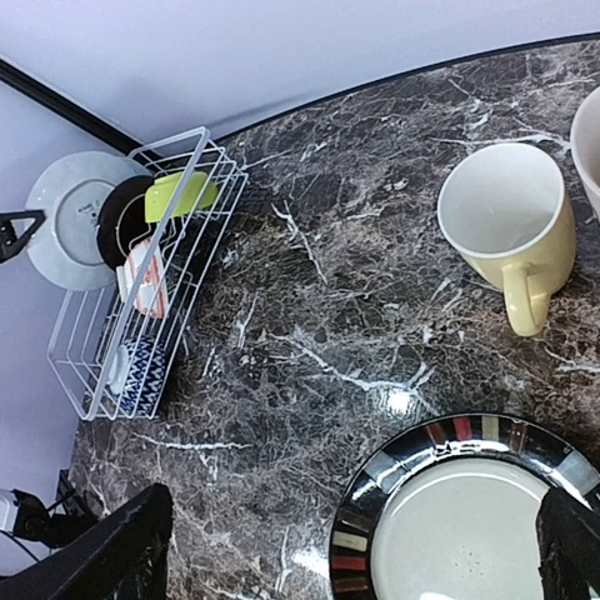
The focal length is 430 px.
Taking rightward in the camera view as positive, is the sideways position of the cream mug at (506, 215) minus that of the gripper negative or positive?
positive
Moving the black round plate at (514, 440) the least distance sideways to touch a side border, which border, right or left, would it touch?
right
